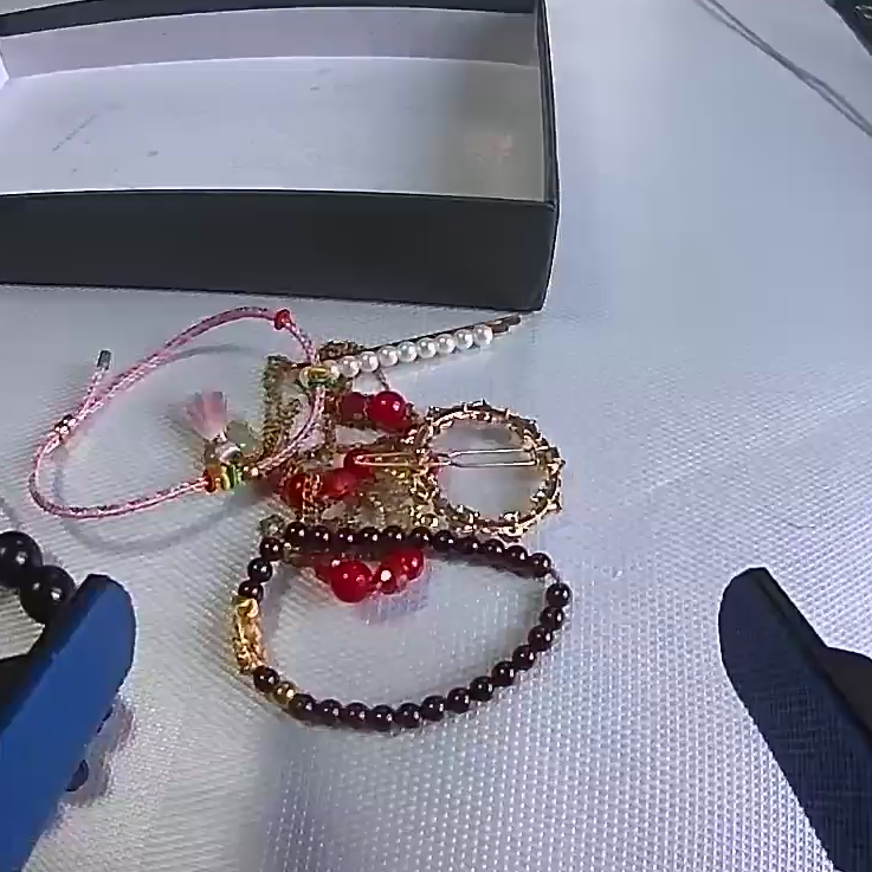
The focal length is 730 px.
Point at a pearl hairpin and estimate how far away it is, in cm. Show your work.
Location: (458, 340)
Edges: (299, 376), (513, 328)
Apparent span = √((513 - 299)² + (376 - 328)²) = 219 px
Physical span ≈ 6.3 cm
Distance from the camera = focal length · physical span / apparent span = 730 · 6.3 / 219 = 21.0 cm
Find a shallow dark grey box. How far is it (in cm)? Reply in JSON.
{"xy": [281, 137], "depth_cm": 27.7}
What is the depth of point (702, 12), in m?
0.38
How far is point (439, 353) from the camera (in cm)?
20.6
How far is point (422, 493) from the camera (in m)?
0.17
